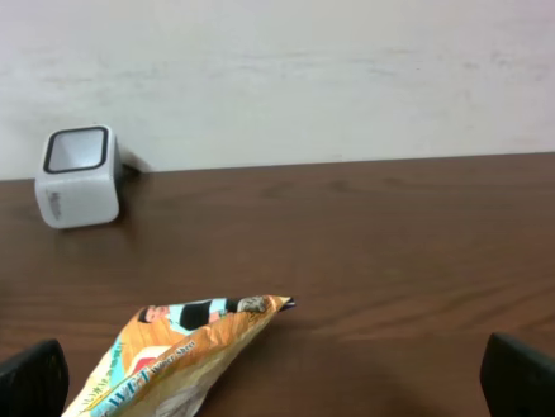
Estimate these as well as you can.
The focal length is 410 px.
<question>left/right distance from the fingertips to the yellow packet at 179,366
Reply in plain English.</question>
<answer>It's 1.8 inches left.</answer>
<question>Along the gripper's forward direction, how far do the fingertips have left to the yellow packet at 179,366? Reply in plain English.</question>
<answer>3.5 inches.</answer>
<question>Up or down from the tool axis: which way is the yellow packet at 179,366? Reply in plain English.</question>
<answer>It's down in the gripper's frame.</answer>
